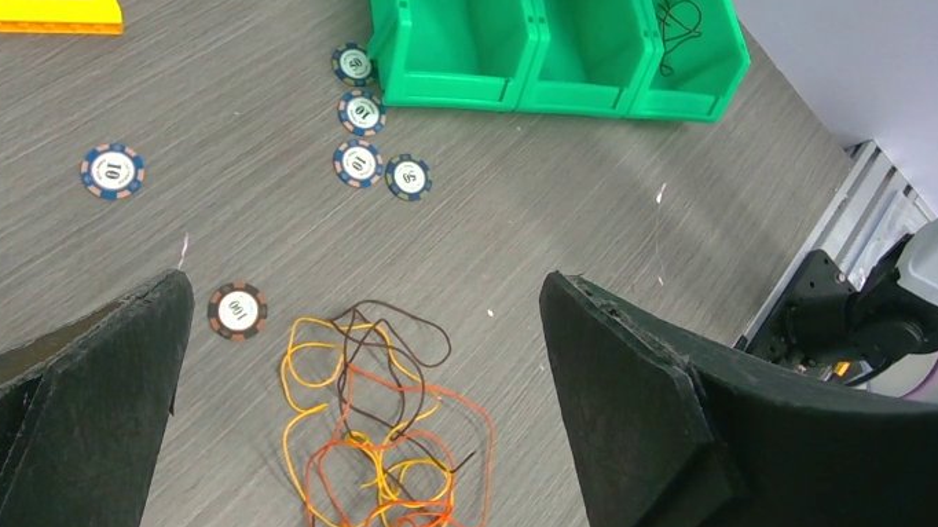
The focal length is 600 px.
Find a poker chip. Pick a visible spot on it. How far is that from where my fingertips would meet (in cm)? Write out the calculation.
Where the fingertips would meet: at (373, 284), depth ≈ 14.9 cm
Poker chip: at (113, 164), depth ≈ 41.0 cm
Forward = object depth − fingertip depth = 41.0 − 14.9 = 26.1 cm
Right of the fingertips ≈ -18.6 cm
Down from the fingertips ≈ -5.0 cm
Total distance = √(forward² + right² + down²) = √(26.1² + (-18.6)² + (-5.0)²) = 32.4 cm
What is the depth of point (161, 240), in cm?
40.9
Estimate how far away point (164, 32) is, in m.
0.45
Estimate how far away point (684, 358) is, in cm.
8.9
